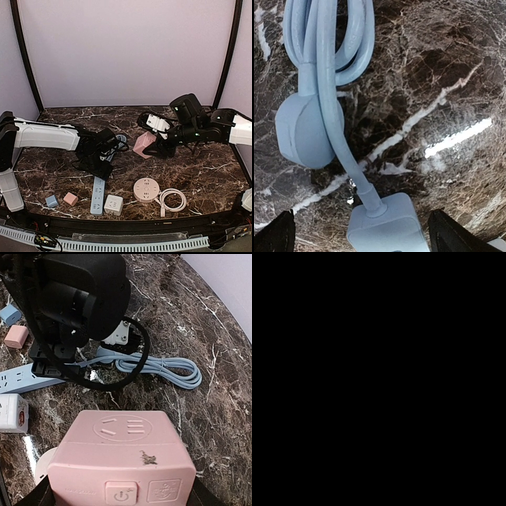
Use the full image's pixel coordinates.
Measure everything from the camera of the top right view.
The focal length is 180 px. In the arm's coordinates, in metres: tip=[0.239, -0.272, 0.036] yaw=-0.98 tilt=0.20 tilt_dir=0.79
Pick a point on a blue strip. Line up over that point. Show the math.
Blue strip: pixel (387, 226)
Going straight down, the gripper lands at: (364, 222)
Error right in the picture ≈ 0.013 m
Error up in the picture ≈ 0.000 m
Picture right, in the arm's axes = (cos(yaw), sin(yaw)) = (cos(-0.98), sin(-0.98)) = (0.557, -0.830)
Picture up, in the arm's axes = (-sin(yaw), cos(yaw)) = (0.830, 0.557)
Move = error right × picture right + error up × picture up = 0.013 × (0.557, -0.830) + 0.000 × (0.830, 0.557) = (0.007, -0.011) m
Goal = tip + move = (0.239, -0.272) + (0.007, -0.011) = (0.246, -0.283) m
Distance to move = √(0.007² + (-0.011)²) = 0.013 m
Lined up to begin with (within 0.02 m)? 0.013 < 0.02, so yes
